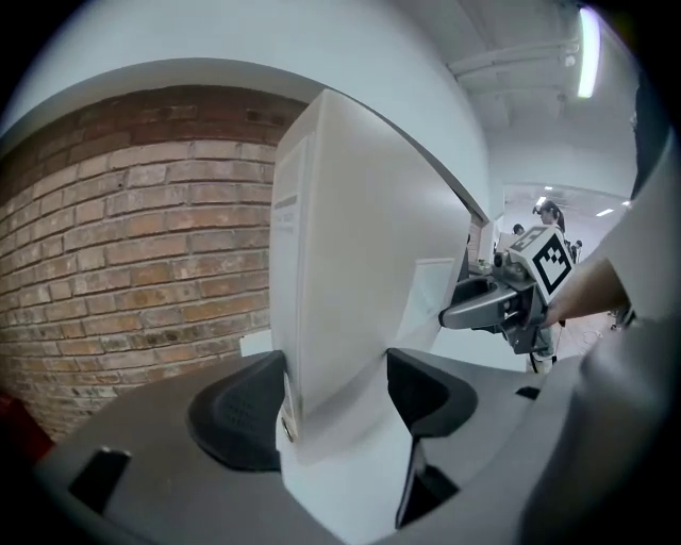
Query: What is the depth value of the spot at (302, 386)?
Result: Close to 6.8 centimeters.
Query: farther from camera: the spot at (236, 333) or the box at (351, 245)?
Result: The spot at (236, 333).
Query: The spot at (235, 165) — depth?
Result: Around 32.6 centimeters.
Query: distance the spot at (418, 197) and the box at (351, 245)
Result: My estimate is 5.5 centimeters.
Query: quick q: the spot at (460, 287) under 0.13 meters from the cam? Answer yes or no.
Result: No
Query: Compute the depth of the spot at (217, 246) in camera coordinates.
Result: 34.7 centimeters from the camera.
